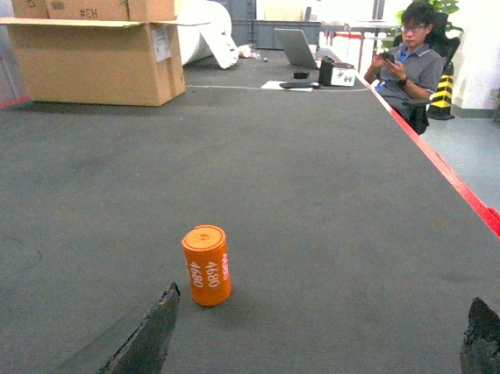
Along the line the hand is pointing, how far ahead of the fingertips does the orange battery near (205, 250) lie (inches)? 8.5 in more.
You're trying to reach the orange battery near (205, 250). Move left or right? Easy: left.
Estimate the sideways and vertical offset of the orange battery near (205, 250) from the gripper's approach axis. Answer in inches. You'd move 3.4 in left and 5.4 in down.
